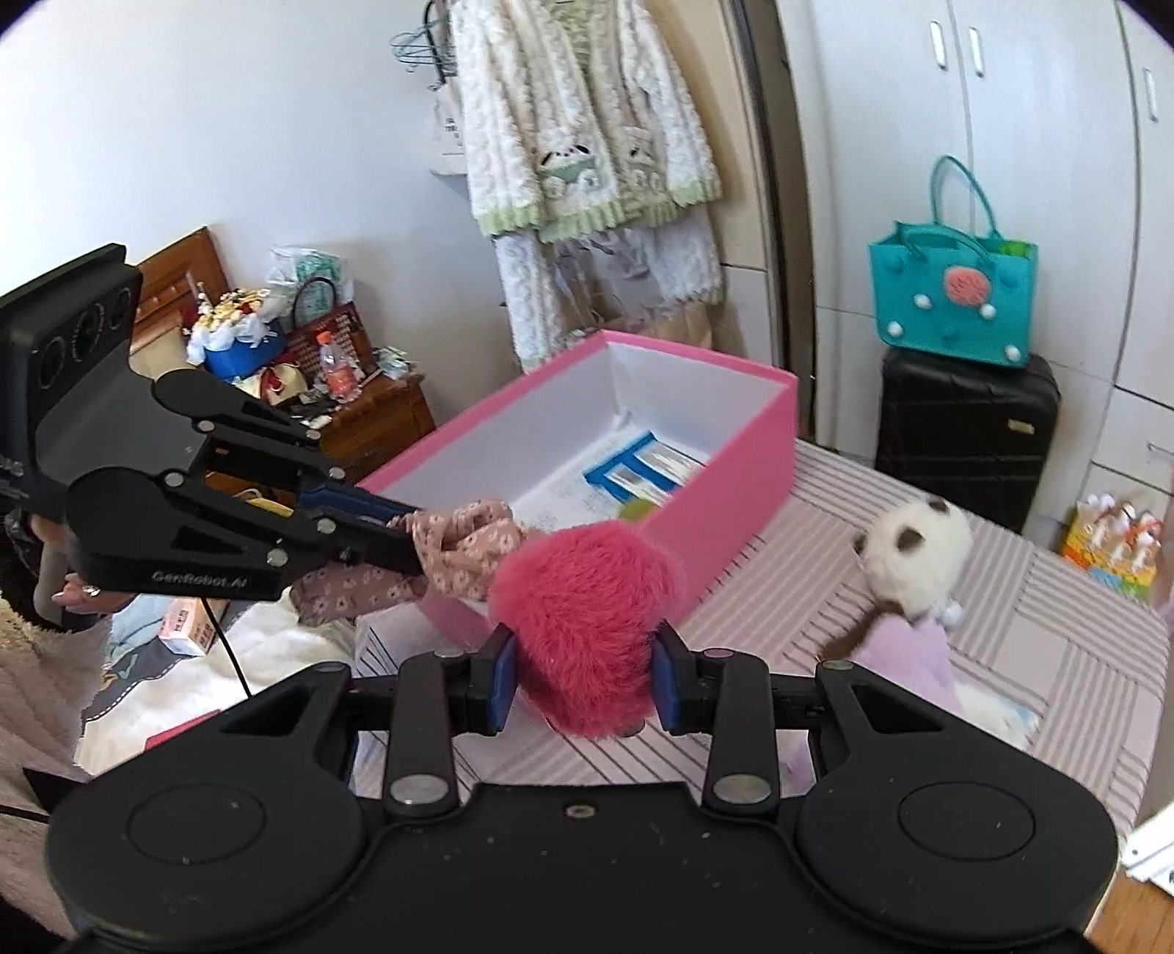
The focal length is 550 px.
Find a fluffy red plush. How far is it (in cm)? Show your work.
Position in the image: (585, 597)
Endpoints: (488, 603), (650, 640)
Span in pixels = √((650 − 488)² + (640 − 603)²) = 166 px
Real span ≈ 4.4 cm
Depth = focal length × real span / span in pixels = 550 × 4.4 / 166 = 14.6 cm
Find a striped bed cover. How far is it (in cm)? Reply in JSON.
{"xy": [792, 584], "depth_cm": 35.7}
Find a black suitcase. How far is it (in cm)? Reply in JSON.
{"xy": [968, 432], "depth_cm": 74.5}
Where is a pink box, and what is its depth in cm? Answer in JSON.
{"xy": [723, 409], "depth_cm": 42.8}
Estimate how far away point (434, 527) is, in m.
0.203
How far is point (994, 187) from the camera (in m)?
0.613
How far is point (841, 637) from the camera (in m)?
0.286
